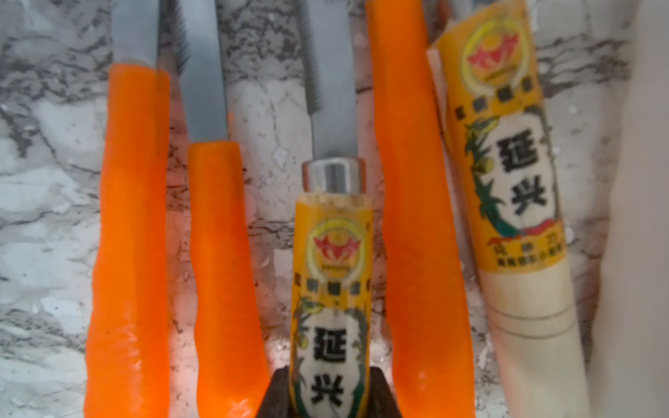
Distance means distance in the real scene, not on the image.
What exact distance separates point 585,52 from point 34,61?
167mm

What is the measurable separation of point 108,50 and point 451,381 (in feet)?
0.45

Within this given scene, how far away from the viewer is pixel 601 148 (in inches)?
3.85

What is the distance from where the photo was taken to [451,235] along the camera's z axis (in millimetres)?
83

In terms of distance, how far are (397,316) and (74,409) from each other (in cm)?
14.2

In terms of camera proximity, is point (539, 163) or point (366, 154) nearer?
point (539, 163)

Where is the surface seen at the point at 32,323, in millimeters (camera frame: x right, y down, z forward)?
(-118, 42, 102)

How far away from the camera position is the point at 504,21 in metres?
0.07

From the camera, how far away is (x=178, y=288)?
10.1cm

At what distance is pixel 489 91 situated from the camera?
2.79 inches

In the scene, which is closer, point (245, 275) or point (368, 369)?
point (368, 369)

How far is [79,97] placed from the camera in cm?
8.6

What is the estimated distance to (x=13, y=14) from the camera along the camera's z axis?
80mm

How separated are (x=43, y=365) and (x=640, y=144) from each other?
23.1 cm

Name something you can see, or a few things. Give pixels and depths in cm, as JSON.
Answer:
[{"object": "pale wood handle", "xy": [517, 225], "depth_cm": 7.6}]

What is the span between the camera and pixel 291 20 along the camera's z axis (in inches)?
3.33

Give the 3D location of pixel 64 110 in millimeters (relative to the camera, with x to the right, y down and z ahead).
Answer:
(-86, -29, 86)
